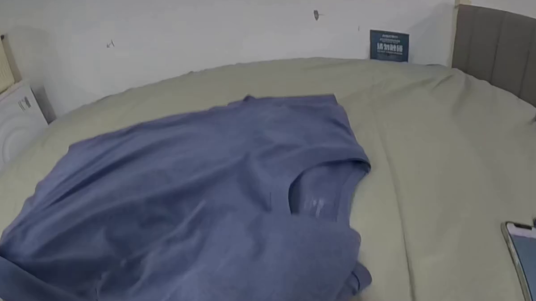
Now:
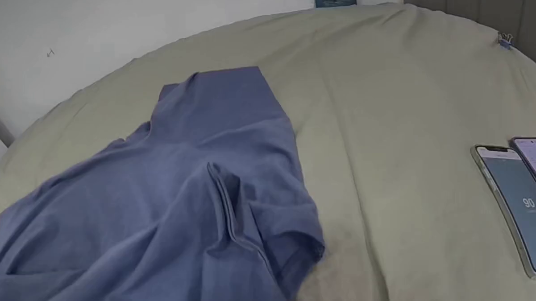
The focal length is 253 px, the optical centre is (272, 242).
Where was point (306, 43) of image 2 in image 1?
[364, 96]
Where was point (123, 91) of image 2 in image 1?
[180, 101]
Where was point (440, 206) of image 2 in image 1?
[472, 272]
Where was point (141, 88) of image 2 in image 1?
[200, 103]
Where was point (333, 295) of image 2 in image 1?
out of view
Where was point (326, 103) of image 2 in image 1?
[383, 161]
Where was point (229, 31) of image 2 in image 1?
[288, 67]
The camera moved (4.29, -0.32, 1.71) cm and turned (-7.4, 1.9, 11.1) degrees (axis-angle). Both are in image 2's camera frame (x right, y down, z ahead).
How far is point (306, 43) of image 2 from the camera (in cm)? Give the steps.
In image 1: (364, 96)
Lens distortion: too large to triangulate
Estimated depth ~ 37.5 cm
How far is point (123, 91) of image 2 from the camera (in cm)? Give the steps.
In image 1: (180, 101)
Lens distortion: too large to triangulate
Estimated depth ~ 48.3 cm
